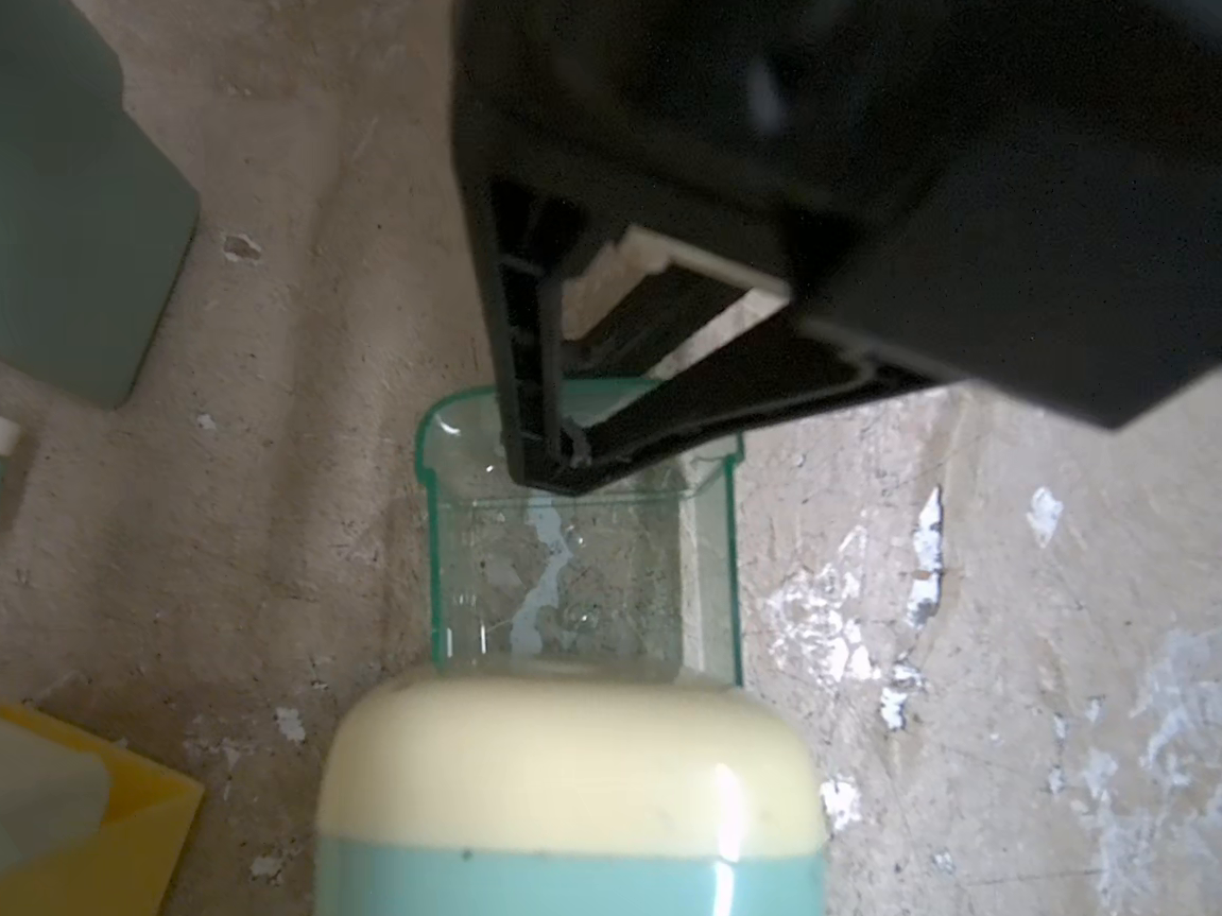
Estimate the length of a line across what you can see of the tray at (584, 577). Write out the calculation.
Actual size ~ 6.6 cm
Edge pixels: (426, 525), (734, 543)
Apparent size = sqrt((734 - 426)**2 + (543 - 525)**2) = 309 px
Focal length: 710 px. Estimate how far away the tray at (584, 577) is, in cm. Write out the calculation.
Distance from the camera = focal length * actual size / apparent size = 710 * 6.6 / 309 = 15.2 cm
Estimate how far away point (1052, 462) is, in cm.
14.9
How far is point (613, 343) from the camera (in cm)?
12.7
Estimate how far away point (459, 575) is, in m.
0.152
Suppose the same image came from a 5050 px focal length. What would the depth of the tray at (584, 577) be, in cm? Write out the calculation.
Distance from the camera = focal length * actual size / apparent size = 5050 * 6.6 / 309 = 107.9 cm
